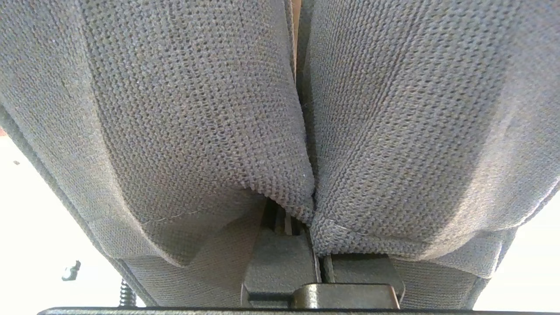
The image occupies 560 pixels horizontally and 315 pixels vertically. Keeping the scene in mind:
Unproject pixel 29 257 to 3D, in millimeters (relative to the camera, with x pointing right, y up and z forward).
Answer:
(-652, -261, 726)

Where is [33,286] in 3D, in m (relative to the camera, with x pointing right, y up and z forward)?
(-0.605, -0.316, 0.686)

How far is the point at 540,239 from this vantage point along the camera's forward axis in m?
0.68

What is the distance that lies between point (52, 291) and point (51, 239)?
145mm

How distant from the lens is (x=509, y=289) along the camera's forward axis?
629 millimetres

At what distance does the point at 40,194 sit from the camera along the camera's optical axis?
0.82m

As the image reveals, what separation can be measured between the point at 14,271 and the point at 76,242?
15.2 cm

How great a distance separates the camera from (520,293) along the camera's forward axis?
0.62m

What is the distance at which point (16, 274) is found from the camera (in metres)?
0.70

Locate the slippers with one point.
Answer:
(197, 109)

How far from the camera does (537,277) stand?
640 mm

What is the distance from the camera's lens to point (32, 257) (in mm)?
725

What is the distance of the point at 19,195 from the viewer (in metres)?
0.83
